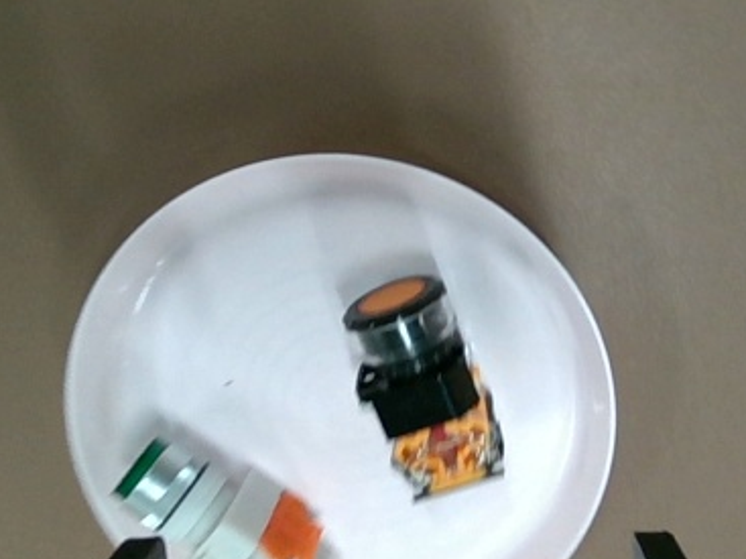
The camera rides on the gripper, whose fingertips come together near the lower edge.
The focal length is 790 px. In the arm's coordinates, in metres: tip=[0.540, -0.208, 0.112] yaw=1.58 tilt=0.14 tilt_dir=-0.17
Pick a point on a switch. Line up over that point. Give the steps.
Switch: at (417, 377)
Spot straight below the gripper: (421, 382)
Gap right in the picture: about -0.001 m
Gap up in the picture: about 0.001 m
Picture right, in the arm's axes = (cos(yaw), sin(yaw)) = (cos(1.58), sin(1.58)) = (-0.009, 1.000)
Picture up, in the arm's axes = (-sin(yaw), cos(yaw)) = (-1.000, -0.009)
Move = gap right * picture right + gap up * picture up = -0.001 * (-0.009, 1.000) + 0.001 * (-1.000, -0.009) = (-0.001, -0.001) m
Target = tip + move = (0.540, -0.208) + (-0.001, -0.001) = (0.539, -0.209) m
Length of the move = sqrt((-0.001)^2 + (-0.001)^2) = 0.001 m
Lined up before the move (within 0.02 m)? 0.001 < 0.02, so yes
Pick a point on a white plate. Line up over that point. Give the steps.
White plate: at (165, 303)
Spot straight below the gripper: (421, 382)
Gap right in the picture: about -0.087 m
Gap up in the picture: about 0.020 m
Picture right, in the arm's axes = (cos(yaw), sin(yaw)) = (cos(1.58), sin(1.58)) = (-0.009, 1.000)
Picture up, in the arm's axes = (-sin(yaw), cos(yaw)) = (-1.000, -0.009)
Move = gap right * picture right + gap up * picture up = -0.087 * (-0.009, 1.000) + 0.020 * (-1.000, -0.009) = (-0.019, -0.087) m
Target = tip + move = (0.540, -0.208) + (-0.019, -0.087) = (0.521, -0.295) m
Length of the move = sqrt((-0.019)^2 + (-0.087)^2) = 0.089 m
Lined up before the move (within 0.02 m)? 0.089 >= 0.02, so no
